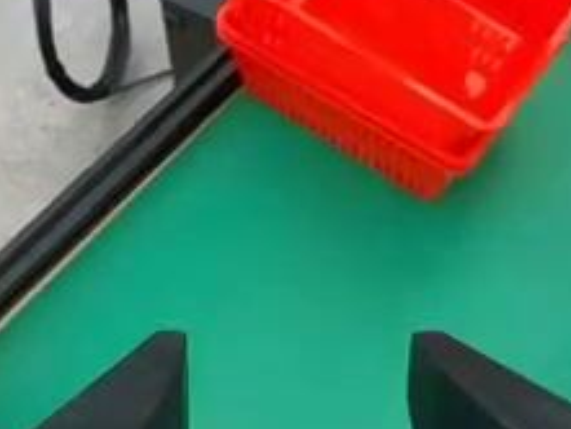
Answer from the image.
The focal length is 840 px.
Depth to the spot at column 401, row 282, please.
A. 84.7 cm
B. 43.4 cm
B. 43.4 cm

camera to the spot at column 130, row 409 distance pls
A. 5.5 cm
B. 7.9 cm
B. 7.9 cm

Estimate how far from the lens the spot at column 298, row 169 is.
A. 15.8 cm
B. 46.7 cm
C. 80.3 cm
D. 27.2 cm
B. 46.7 cm

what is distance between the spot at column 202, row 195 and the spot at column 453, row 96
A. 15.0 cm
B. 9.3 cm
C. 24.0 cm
A. 15.0 cm

